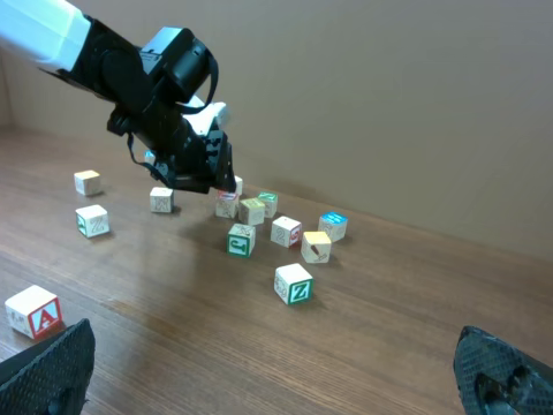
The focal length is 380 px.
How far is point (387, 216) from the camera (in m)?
0.626
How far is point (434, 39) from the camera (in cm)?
51.1
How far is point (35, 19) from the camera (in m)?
0.286
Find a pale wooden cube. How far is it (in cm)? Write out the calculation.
Pixel: (31, 306)
Edge pixels: (10, 325), (58, 299)
Span in pixels = sqrt((58 - 10)**2 + (325 - 299)**2) = 55 px
Physical span ~ 4.6 cm
Distance = focal length * physical span / span in pixels = 380 * 4.6 / 55 = 31.8 cm
